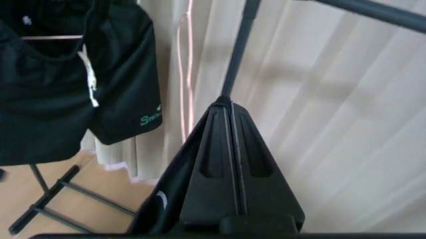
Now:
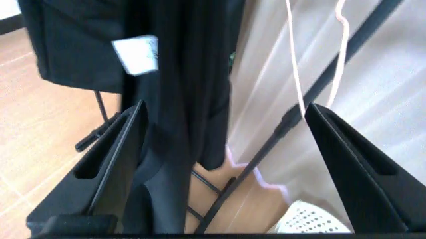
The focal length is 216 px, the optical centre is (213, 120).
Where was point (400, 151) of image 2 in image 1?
[309, 156]
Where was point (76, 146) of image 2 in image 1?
[10, 229]
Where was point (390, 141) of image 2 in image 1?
[300, 150]
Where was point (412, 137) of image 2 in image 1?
[311, 143]
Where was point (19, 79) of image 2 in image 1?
out of view
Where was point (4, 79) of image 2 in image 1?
out of view
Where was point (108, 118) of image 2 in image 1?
[49, 188]
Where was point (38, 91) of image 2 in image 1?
out of view
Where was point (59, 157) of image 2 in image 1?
out of view
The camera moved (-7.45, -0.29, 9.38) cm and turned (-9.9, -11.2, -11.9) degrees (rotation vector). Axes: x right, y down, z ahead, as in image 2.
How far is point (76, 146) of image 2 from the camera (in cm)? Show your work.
Same point in image 1: (10, 229)
Lens distortion: too large to triangulate
Estimated depth ≈ 115.5 cm
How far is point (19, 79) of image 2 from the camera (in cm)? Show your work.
Same point in image 1: out of view, so can't triangulate
Estimated depth ≈ 131.2 cm
